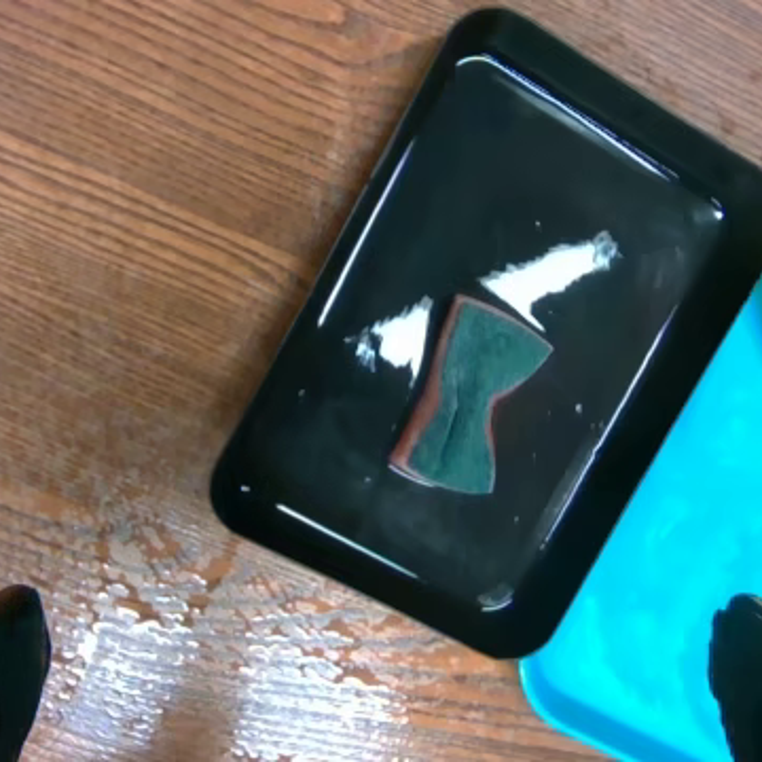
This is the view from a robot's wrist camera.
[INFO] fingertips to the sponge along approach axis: 26.1 cm.
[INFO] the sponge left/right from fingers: Right: 5.6 cm.
